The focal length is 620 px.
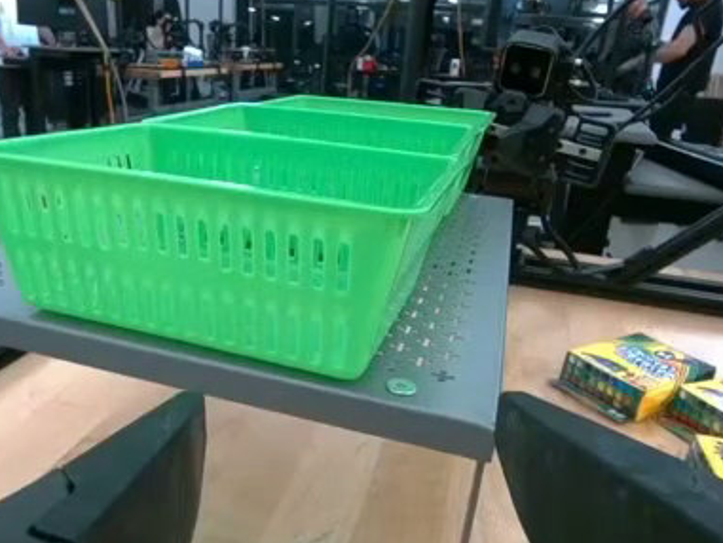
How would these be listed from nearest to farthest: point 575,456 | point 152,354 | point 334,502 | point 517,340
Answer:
point 575,456, point 152,354, point 334,502, point 517,340

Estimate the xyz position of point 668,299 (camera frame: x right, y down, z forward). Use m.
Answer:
(0.353, 0.033, 0.746)

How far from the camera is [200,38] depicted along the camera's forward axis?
4.525m

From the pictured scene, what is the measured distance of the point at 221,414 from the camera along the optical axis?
16.82 inches

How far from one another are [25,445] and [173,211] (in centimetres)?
29.7

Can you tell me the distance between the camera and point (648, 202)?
1132 millimetres

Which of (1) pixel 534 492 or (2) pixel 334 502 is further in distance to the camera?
(2) pixel 334 502

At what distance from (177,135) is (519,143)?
13.74 inches

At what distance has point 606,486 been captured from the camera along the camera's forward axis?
0.078m

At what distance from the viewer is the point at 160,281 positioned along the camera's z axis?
0.182 metres

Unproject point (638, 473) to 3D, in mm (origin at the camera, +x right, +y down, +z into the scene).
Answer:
(33, 24, 76)

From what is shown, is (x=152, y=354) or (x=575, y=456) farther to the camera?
(x=152, y=354)

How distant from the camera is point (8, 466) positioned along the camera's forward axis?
35.6 cm

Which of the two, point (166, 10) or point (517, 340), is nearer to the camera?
point (517, 340)

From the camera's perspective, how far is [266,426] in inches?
16.54

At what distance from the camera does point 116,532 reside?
62 mm

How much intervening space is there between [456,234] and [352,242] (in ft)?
0.650

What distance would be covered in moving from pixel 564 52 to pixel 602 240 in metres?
0.554

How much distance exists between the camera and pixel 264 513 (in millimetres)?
341

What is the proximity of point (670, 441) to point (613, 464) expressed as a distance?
43.7 cm

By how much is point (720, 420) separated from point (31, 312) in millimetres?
452

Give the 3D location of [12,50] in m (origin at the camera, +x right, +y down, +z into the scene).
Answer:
(-1.949, -1.237, 3.289)

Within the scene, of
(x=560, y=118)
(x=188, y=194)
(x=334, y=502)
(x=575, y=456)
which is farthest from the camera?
(x=560, y=118)
